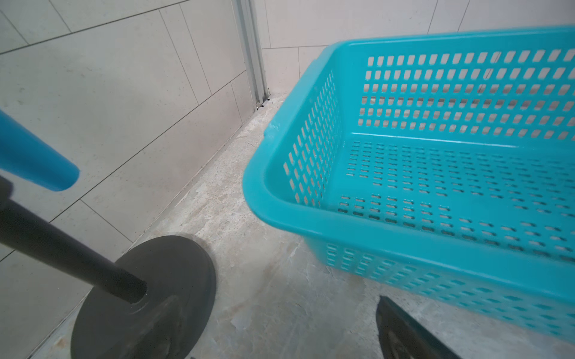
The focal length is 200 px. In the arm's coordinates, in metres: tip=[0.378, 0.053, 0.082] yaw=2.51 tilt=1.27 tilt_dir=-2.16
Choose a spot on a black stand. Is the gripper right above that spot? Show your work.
Black stand: at (166, 307)
Going straight down, the gripper lands at: (291, 337)
Gap right in the picture ≈ -0.045 m
Gap up in the picture ≈ -0.006 m (measured parallel to the ground, though from here the point appears above the landing spot)
Picture right, in the arm's axes = (cos(yaw), sin(yaw)) = (cos(2.51), sin(2.51)) = (-0.807, 0.590)
Picture up, in the arm's axes = (-sin(yaw), cos(yaw)) = (-0.590, -0.807)
Move = gap right × picture right + gap up × picture up = -0.045 × (-0.807, 0.590) + (-0.006) × (-0.590, -0.807) = (0.040, -0.022) m
New position = tip + move = (0.378, 0.053) + (0.040, -0.022) = (0.418, 0.031) m
Length of the move = √(0.040² + (-0.022)²) = 0.046 m
Lined up (within 0.02 m)? 0.046 ≥ 0.02, so no
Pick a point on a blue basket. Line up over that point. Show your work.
Blue basket: at (412, 162)
Going straight down, the gripper lands at: (291, 337)
Gap right in the picture ≈ 0.150 m
Gap up in the picture ≈ 0.154 m
Picture right, in the arm's axes = (cos(yaw), sin(yaw)) = (cos(2.51), sin(2.51)) = (-0.807, 0.590)
Picture up, in the arm's axes = (-sin(yaw), cos(yaw)) = (-0.590, -0.807)
Move = gap right × picture right + gap up × picture up = 0.150 × (-0.807, 0.590) + 0.154 × (-0.590, -0.807) = (-0.212, -0.036) m
New position = tip + move = (0.378, 0.053) + (-0.212, -0.036) = (0.166, 0.017) m
Length of the move = √((-0.212)² + (-0.036)²) = 0.215 m
Lined up to begin with (within 0.02 m)? 0.215 ≥ 0.02, so no
